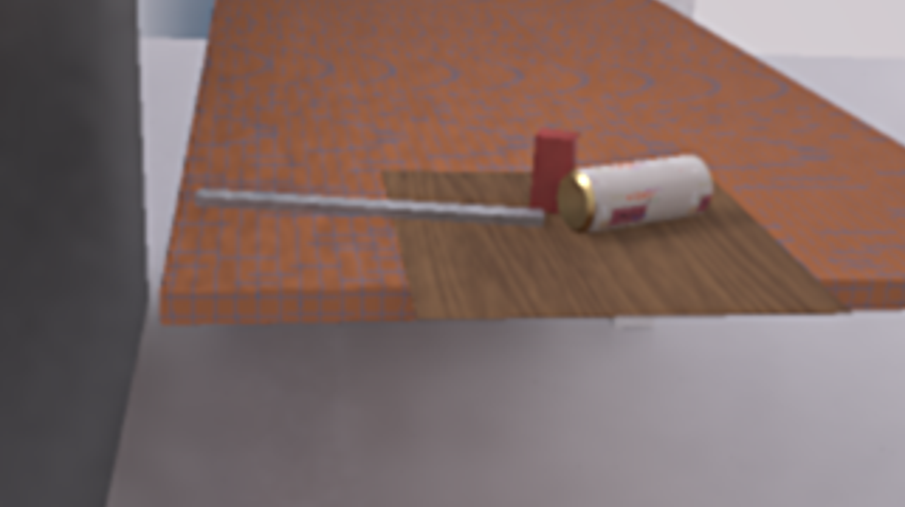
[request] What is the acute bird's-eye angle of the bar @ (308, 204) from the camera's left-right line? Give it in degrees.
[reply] ~2 degrees
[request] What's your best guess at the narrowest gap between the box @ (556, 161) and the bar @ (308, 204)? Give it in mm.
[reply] ~18 mm
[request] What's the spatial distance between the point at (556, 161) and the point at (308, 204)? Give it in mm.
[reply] ~215 mm
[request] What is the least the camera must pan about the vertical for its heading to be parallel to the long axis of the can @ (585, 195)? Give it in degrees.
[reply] ~60 degrees
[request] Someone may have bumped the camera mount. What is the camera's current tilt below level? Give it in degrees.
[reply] ~22 degrees
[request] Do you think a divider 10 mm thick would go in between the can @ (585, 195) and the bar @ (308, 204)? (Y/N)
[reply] Y
